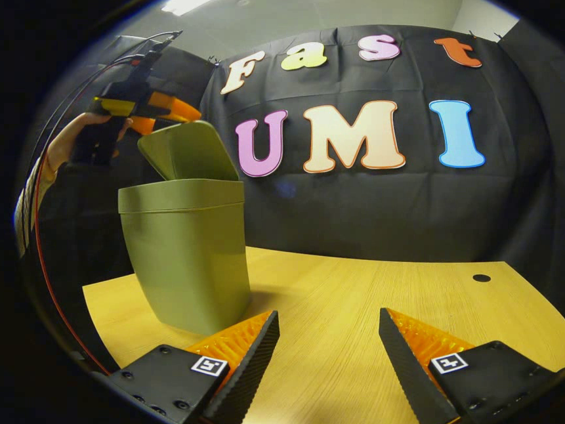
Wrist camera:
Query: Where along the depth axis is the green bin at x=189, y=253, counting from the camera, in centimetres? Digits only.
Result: 26.3
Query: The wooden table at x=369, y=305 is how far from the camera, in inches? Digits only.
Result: 14.2
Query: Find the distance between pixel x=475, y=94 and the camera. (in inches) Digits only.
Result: 15.0
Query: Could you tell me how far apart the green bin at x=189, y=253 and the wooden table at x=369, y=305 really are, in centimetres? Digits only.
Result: 35.4
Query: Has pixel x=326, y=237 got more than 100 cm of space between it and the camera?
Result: No
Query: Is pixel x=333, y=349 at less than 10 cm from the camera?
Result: No
